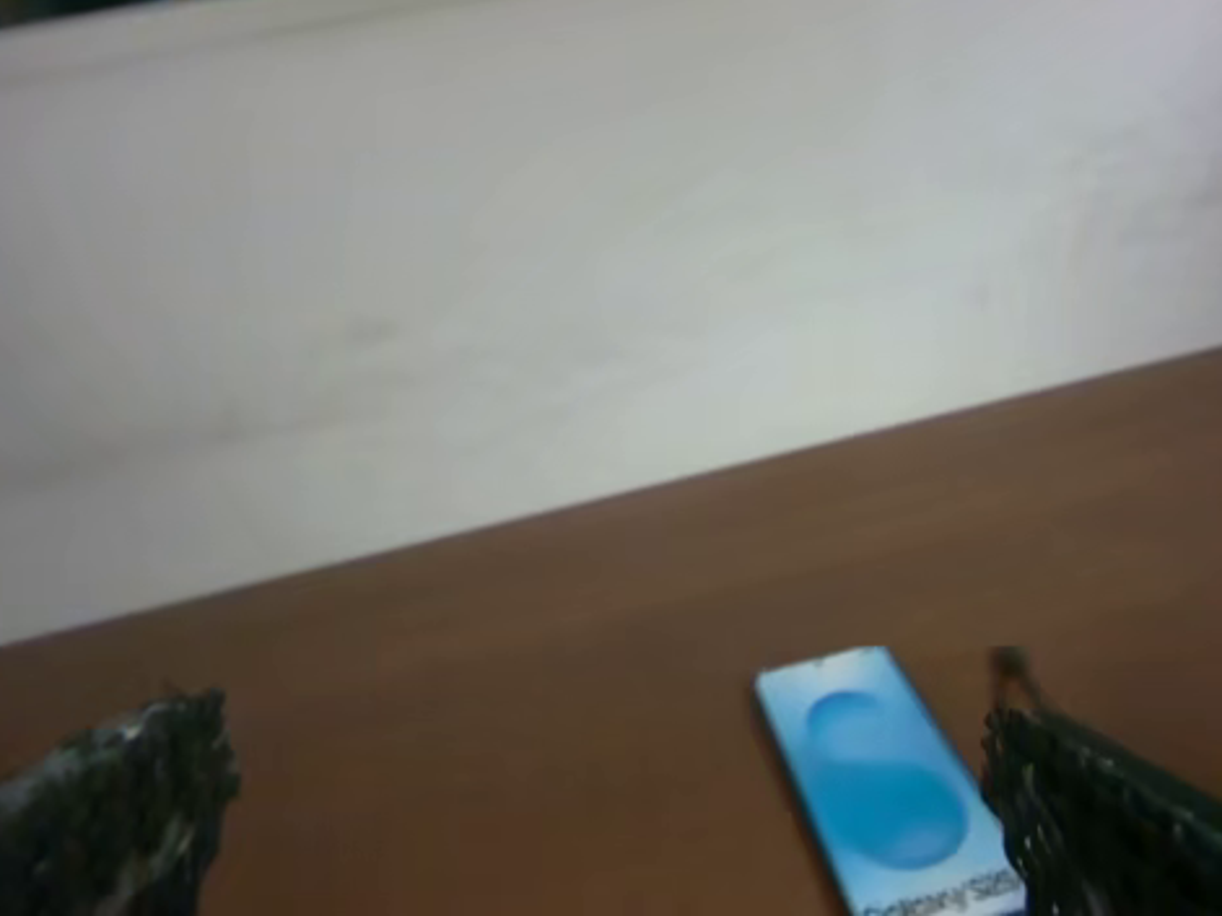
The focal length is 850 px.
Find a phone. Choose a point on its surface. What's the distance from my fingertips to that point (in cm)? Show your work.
Where the fingertips would meet: at (618, 748), depth ~ 9.5 cm
Phone: at (904, 823), depth ~ 36.5 cm
Ahead = object depth - fingertip depth = 36.5 - 9.5 = 27.0 cm
Right of the fingertips ~ 12.1 cm
Down from the fingertips ~ 12.9 cm
Distance = sqrt(ahead**2 + right**2 + down**2) = sqrt(27.0**2 + 12.1**2 + 12.9**2) = 32.3 cm
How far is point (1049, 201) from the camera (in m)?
0.64
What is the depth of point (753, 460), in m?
0.68
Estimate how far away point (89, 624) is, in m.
0.63
